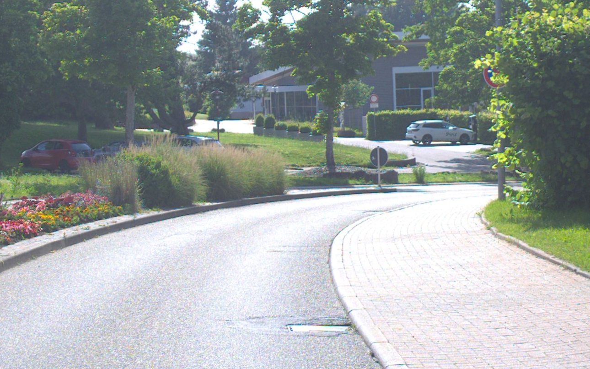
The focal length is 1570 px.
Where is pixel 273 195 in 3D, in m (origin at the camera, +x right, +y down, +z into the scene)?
(-0.52, 0.25, 37.07)

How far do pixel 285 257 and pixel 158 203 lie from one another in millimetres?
10694

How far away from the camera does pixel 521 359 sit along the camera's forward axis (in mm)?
10168

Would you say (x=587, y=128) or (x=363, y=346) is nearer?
(x=363, y=346)

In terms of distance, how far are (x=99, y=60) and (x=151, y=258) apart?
26.5 meters

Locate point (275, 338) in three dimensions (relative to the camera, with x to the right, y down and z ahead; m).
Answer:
(-0.14, 1.14, 11.71)

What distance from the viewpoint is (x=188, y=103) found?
72.6m

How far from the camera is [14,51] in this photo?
66156 millimetres

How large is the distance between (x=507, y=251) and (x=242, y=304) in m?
5.20

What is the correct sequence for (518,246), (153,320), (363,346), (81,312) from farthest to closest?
(518,246) > (81,312) > (153,320) > (363,346)

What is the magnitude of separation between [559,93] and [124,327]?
36.6 ft

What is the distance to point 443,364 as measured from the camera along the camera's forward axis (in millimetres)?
10170

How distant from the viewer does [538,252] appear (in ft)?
56.6

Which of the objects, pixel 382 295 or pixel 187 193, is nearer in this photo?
pixel 382 295

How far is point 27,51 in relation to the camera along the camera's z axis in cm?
6660

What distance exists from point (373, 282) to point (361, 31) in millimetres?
44253

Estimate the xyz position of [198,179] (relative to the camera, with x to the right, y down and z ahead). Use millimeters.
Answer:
(-1894, -105, 30901)

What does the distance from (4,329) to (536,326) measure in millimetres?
4102

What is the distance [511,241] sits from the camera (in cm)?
1975

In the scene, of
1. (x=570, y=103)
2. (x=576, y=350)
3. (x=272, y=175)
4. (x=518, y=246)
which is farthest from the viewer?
(x=272, y=175)

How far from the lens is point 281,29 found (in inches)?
2313

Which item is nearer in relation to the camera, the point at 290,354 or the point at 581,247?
the point at 290,354

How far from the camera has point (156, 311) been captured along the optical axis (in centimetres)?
1349
